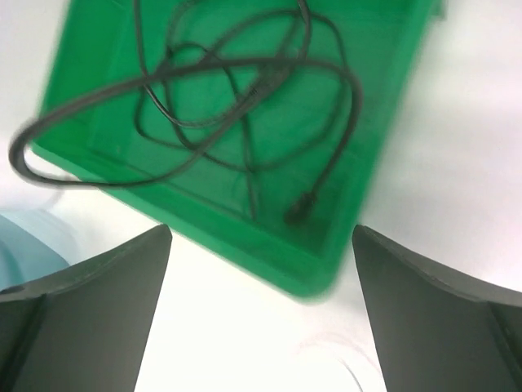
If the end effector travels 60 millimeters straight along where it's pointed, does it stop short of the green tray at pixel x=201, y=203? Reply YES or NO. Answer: YES
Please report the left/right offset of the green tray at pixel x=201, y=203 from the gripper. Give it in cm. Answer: It's 5.5 centimeters left.
